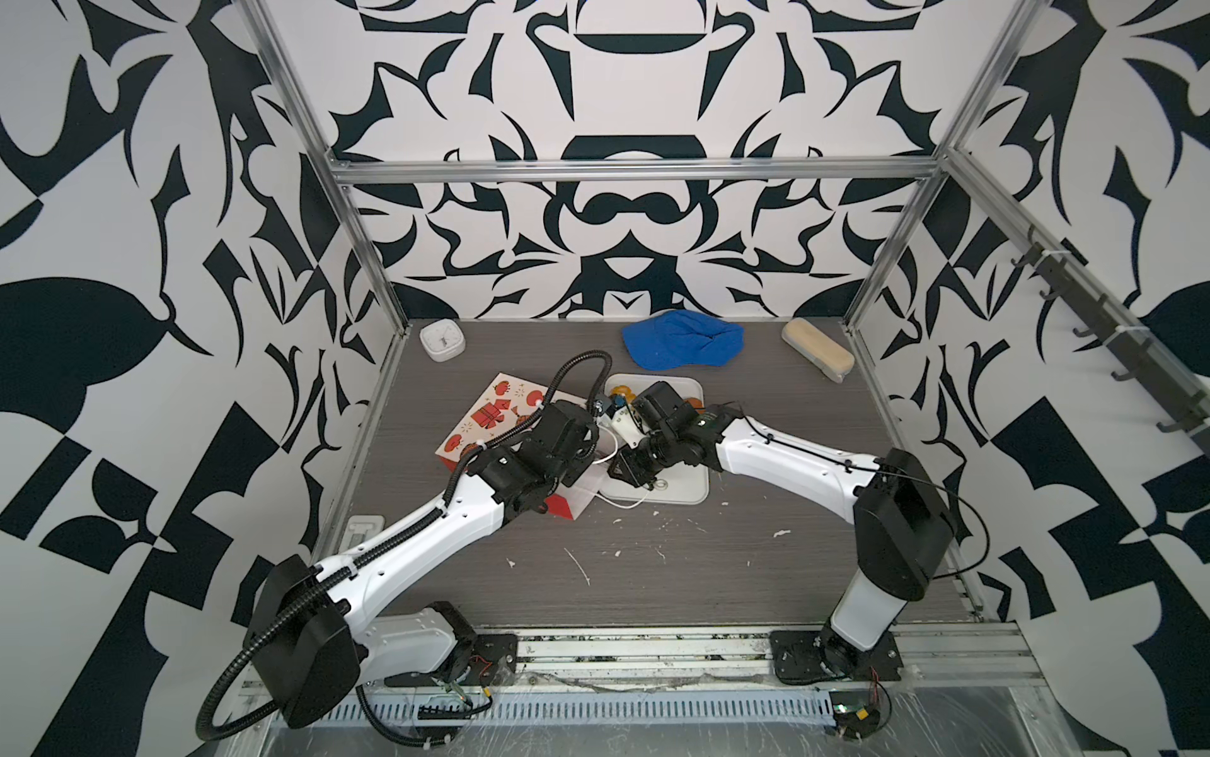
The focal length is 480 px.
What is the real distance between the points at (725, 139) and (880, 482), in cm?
71.1
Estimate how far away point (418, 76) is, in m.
0.83
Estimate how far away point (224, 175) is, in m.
0.71
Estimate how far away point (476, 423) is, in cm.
91.0
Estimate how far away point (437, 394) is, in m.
1.13
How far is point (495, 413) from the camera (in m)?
0.91
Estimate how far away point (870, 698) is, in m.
0.72
